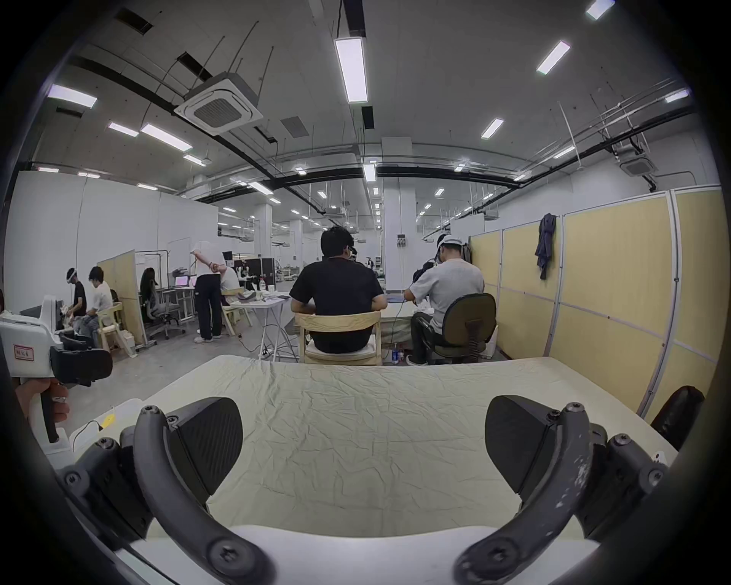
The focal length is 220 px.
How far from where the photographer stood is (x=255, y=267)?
607.9 cm

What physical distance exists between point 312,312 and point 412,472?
107.4 centimetres

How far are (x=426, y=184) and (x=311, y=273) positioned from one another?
22.969 feet

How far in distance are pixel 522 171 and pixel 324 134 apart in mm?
6809

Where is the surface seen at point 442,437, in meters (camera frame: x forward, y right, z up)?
(0.533, 0.230, -0.435)

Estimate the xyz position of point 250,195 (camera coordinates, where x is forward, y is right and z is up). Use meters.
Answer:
(6.624, -4.183, 3.537)

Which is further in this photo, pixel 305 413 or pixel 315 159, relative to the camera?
pixel 315 159

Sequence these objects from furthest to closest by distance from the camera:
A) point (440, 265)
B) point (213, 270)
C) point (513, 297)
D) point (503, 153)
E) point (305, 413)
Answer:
point (503, 153) > point (213, 270) > point (513, 297) > point (440, 265) > point (305, 413)

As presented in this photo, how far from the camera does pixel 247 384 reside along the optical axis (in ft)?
2.684

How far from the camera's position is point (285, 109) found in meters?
4.037

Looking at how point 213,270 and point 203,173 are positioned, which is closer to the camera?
point 213,270

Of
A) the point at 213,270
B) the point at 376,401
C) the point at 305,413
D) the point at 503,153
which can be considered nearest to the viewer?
the point at 305,413

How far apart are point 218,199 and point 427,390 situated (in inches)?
325.81

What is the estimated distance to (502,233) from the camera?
6.838 ft

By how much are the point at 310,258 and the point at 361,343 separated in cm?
733.2

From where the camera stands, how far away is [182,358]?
6.147 feet

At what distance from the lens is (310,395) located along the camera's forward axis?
0.779m

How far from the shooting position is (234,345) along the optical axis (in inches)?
96.54

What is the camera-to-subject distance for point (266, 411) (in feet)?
2.147

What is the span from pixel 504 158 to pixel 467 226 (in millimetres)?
5735

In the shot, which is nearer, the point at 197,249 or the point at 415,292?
the point at 415,292

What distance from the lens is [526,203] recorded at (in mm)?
5937

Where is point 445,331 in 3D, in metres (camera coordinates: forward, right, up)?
(1.326, 0.514, -0.249)
